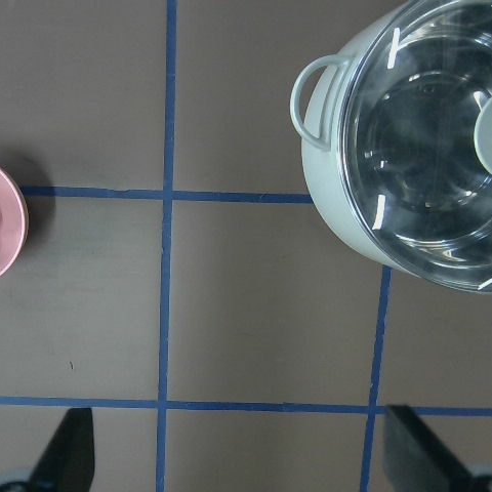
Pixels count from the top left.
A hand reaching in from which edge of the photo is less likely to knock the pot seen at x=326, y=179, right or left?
Left
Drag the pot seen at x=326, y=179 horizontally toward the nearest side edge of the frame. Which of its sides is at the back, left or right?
Left
